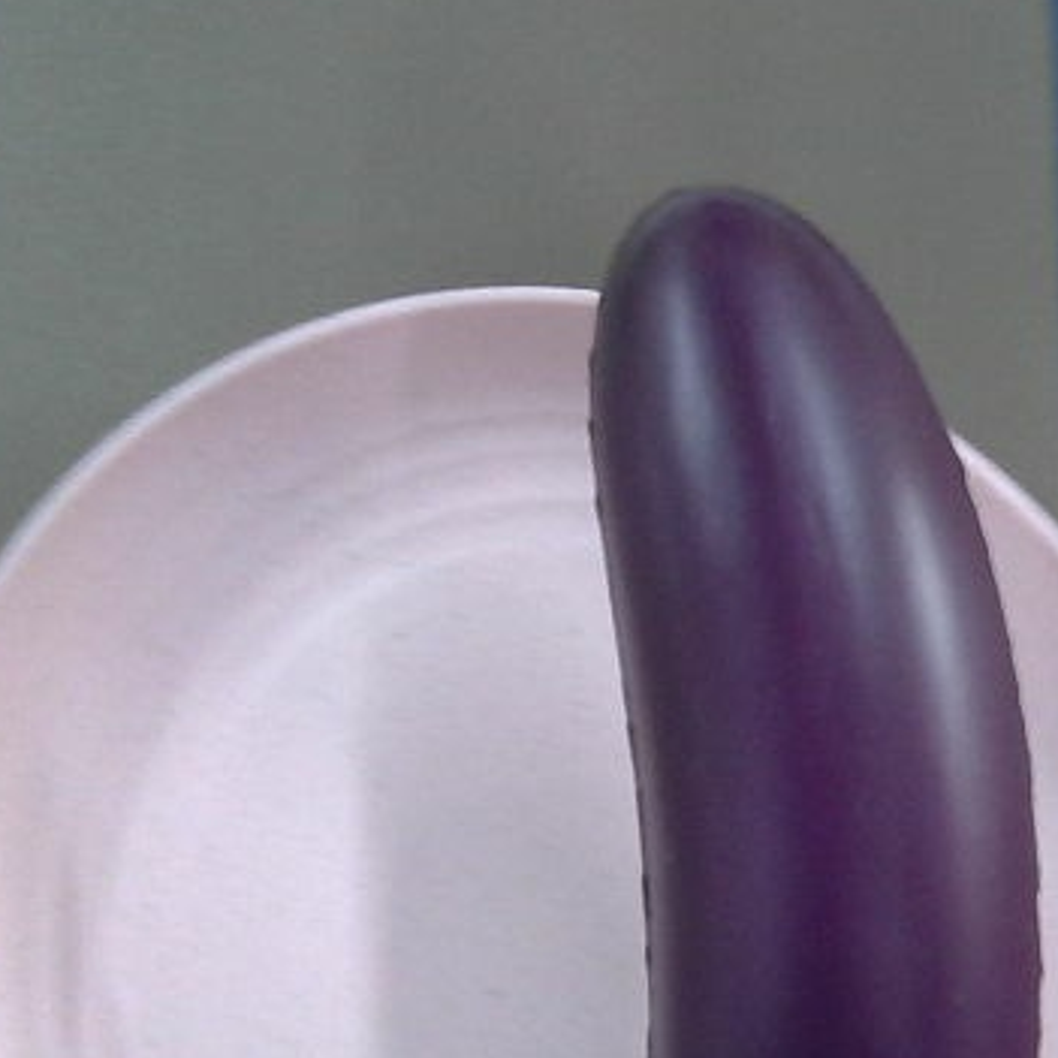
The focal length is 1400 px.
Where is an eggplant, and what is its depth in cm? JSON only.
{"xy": [806, 770], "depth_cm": 13.2}
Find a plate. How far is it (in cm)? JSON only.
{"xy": [221, 860], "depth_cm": 25.4}
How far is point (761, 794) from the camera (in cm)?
13.3
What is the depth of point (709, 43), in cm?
26.2
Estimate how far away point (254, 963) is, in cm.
25.2
